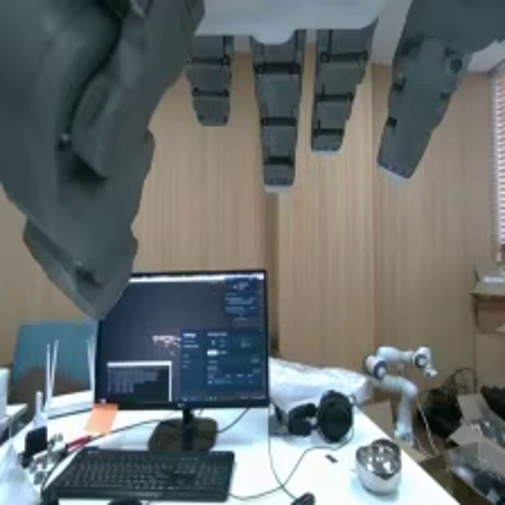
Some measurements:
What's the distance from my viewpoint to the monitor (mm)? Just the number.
989

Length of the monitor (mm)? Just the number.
542

